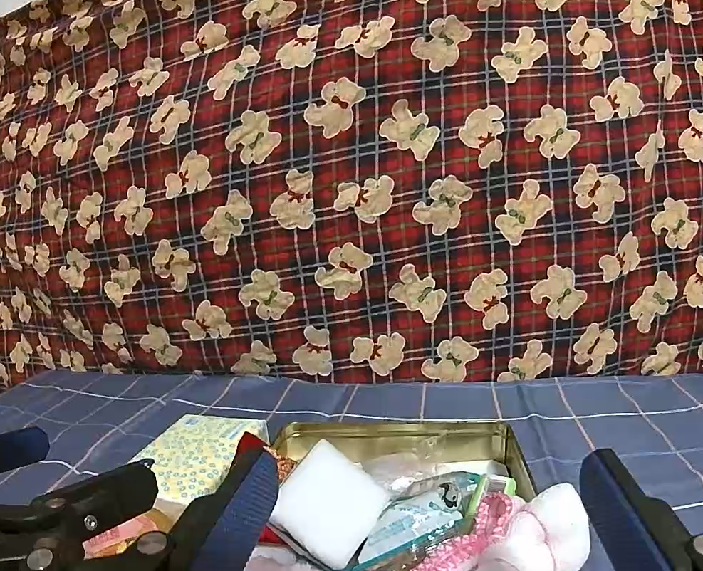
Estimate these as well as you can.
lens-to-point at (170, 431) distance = 35.5 cm
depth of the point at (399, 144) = 52.3 cm
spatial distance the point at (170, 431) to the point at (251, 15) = 54.2 cm
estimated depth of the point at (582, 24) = 45.7 cm
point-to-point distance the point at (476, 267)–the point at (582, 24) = 37.9 cm
